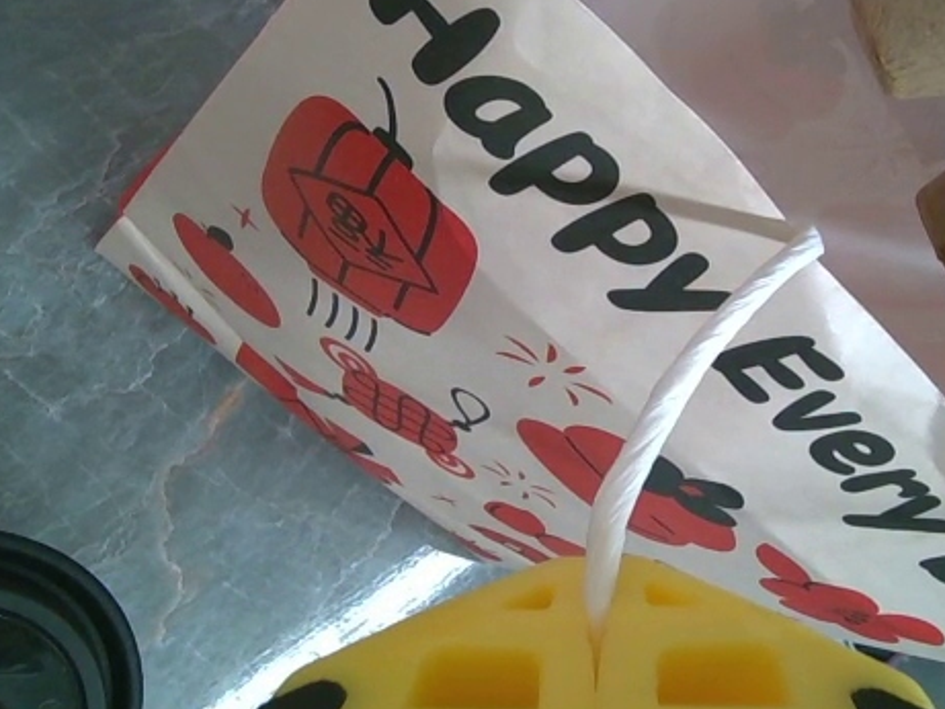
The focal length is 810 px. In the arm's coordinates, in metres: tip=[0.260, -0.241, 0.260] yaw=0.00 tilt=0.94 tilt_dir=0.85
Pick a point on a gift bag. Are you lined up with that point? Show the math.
Gift bag: pixel (441, 214)
Spot straight below the gripper: (125, 507)
Offset right in the image ~ 0.000 m
Offset up in the image ~ 0.054 m
Image right, in the arm's axes = (cos(yaw), sin(yaw)) = (cos(0.00), sin(0.00)) = (1.000, 0.000)
Image up, in the arm's axes = (-sin(yaw), cos(yaw)) = (0.000, 1.000)
Move = offset right * image right + offset up * image up = 0.000 * (1.000, 0.000) + 0.054 * (0.000, 1.000) = (0.000, 0.054) m
New position = tip + move = (0.260, -0.241) + (0.000, 0.054) = (0.260, -0.187) m
Length of the move = sqrt(0.000**2 + 0.054**2) = 0.054 m
Lined up (within 0.02 m)? 0.054 >= 0.02, so no
